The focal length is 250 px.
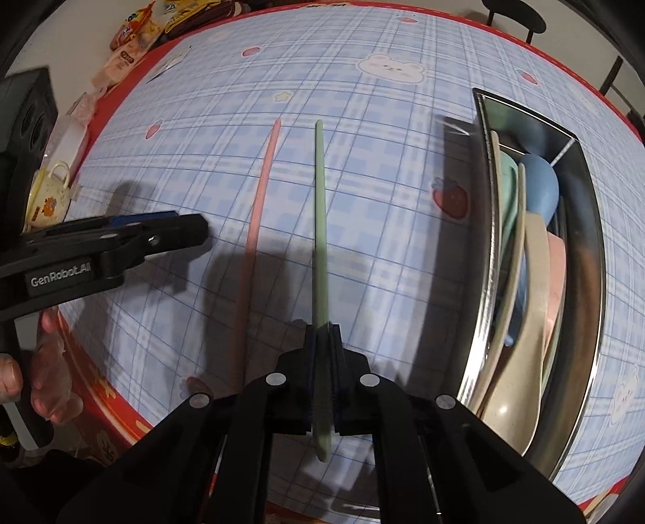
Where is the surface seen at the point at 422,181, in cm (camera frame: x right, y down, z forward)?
(6.4, -5.5, 14.1)

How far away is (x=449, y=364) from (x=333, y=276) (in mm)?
82

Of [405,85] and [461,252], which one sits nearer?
[461,252]

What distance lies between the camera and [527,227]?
0.10 meters

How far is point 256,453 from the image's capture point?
4.8cm

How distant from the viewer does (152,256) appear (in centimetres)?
16.9

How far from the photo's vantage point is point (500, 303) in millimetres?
110

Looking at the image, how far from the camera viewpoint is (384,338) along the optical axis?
0.13m

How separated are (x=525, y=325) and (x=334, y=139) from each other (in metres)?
0.17

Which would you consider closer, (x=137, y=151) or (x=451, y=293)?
(x=451, y=293)

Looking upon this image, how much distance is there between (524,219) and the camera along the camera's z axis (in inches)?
3.90

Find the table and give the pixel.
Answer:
[363,81]

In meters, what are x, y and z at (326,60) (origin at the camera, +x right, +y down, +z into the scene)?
(0.006, -0.214, 0.189)

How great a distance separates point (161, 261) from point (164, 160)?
4.36 inches

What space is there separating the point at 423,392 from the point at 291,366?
7.8 cm

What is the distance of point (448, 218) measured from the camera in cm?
13.4

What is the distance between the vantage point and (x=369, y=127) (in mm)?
158

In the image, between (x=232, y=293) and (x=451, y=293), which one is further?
(x=232, y=293)
